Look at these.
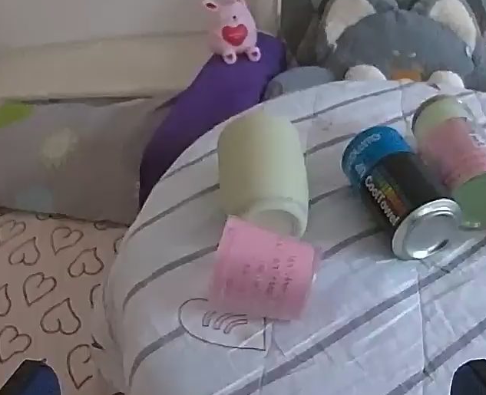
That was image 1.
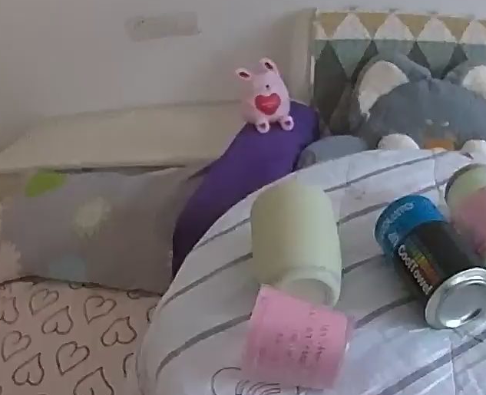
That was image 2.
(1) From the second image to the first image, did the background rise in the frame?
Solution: yes
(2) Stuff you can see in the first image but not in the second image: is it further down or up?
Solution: down
